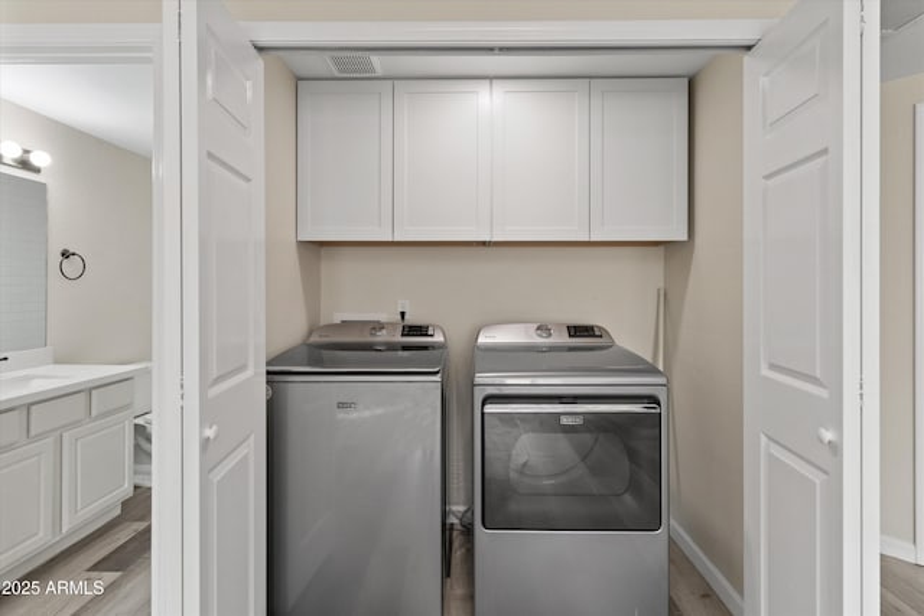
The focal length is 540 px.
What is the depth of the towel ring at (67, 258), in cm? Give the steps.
Opposite edges: (70, 249), (70, 281)
Physical span ≈ 10.4 cm
Apparent span = 281 − 249 = 32 px
Distance = focal length × physical span / apparent span = 540 × 10.4 / 32 = 175.5 cm
